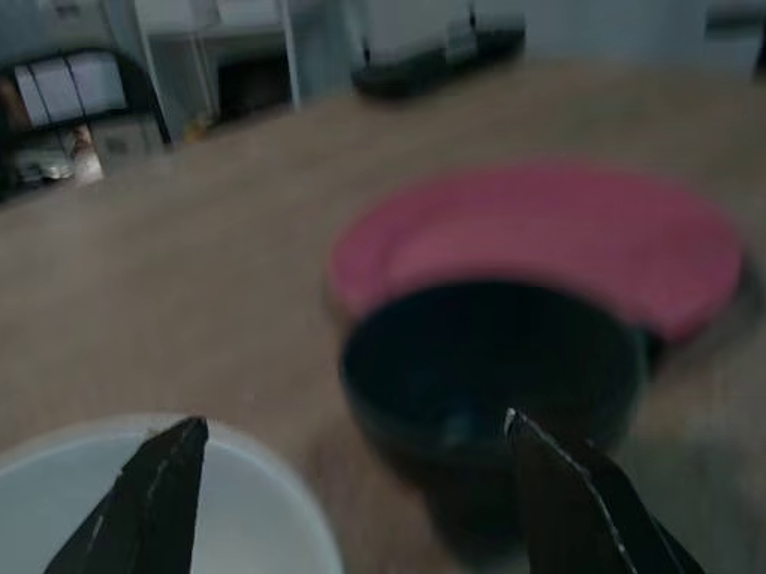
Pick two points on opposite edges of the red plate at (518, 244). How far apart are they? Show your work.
Actual size ≈ 21.2 cm
Endpoints: (348, 232), (740, 261)
Size in the image = √((740 - 348)² + (261 - 232)²) = 393 px
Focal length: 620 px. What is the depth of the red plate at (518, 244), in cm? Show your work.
Distance = focal length × actual size / size in the image = 620 × 21.2 / 393 = 33.4 cm
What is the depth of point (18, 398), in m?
0.33
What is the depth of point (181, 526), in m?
0.09
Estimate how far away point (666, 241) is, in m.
0.34
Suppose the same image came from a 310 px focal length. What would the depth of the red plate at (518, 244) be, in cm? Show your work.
Distance = focal length × actual size / size in the image = 310 × 21.2 / 393 = 16.7 cm
